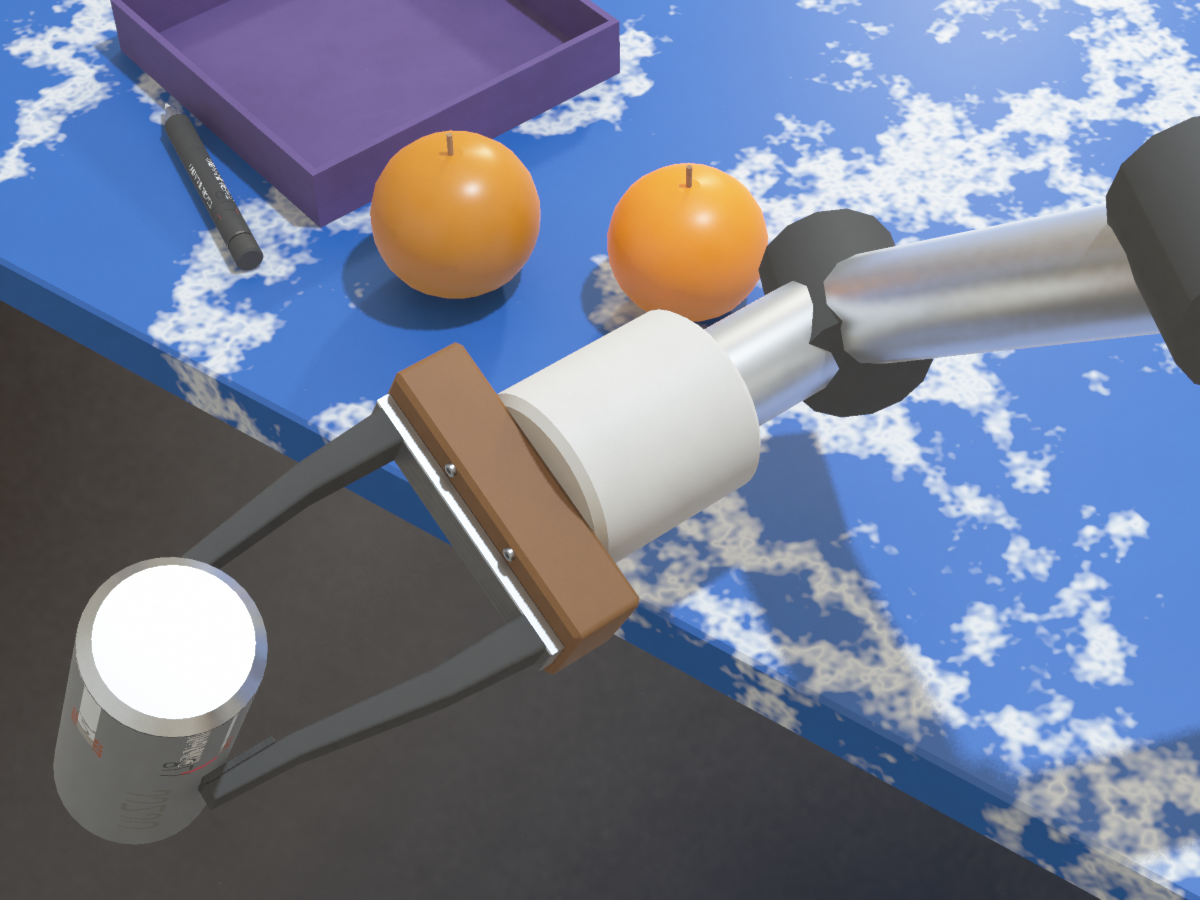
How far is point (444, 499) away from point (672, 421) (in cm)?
7.9

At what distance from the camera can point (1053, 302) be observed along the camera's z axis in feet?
2.080

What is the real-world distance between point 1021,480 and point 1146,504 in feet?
0.161

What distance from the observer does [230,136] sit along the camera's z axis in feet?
3.260

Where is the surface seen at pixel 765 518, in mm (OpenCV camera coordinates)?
(65, 27, 841)

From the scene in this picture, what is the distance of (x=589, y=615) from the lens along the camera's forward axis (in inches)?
27.07

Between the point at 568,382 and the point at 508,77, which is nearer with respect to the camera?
the point at 568,382

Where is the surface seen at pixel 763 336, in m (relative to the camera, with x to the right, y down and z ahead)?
(0.057, -0.040, 0.748)

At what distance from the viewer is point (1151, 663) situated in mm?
790

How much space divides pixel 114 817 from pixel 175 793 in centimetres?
3.5

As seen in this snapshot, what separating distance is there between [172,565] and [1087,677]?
1.159 ft

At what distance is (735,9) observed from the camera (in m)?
1.070

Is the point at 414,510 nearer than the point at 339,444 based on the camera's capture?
No

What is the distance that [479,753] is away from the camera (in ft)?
5.417

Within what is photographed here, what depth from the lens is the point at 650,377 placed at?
28.04 inches

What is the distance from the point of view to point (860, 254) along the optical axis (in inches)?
30.07

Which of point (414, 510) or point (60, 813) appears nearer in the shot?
point (414, 510)

